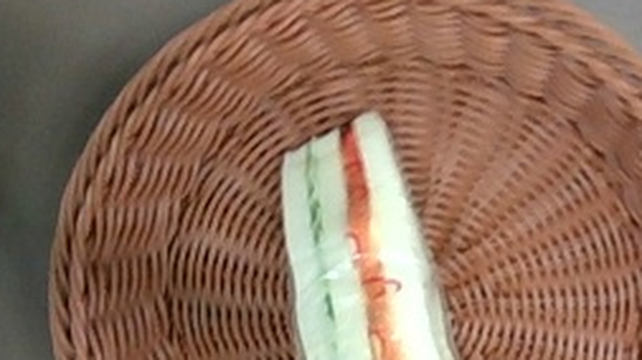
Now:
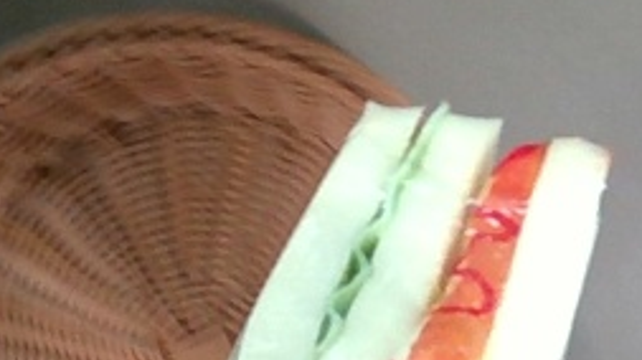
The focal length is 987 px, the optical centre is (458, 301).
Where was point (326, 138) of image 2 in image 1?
[421, 54]
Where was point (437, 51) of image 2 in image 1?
out of view
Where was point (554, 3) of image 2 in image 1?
out of view
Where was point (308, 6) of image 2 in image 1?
out of view
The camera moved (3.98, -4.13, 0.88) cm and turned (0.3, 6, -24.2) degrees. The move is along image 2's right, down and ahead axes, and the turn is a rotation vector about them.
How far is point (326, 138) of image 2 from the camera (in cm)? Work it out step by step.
Same point in image 1: (421, 54)
Lens distortion: small
Without the rotation = (421, 54) rotated by (-0.3, -6, 24.2) degrees = (424, 43)
Parallax in x = 424 - 326 = 98 px
Pixels from centre = 424 - 458 = -34 px
Depth = (focal length * move right - pixels from centre * move ahead) / parallax = (987 * 3.98 - (-34) * 0.88) / 98 = (3928.26 - (-29.92)) / 98 = 3958.18 / 98 = 40.4 cm
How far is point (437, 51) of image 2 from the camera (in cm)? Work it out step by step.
Same point in image 1: out of view, so can't triangulate
Depth: about 41.5 cm
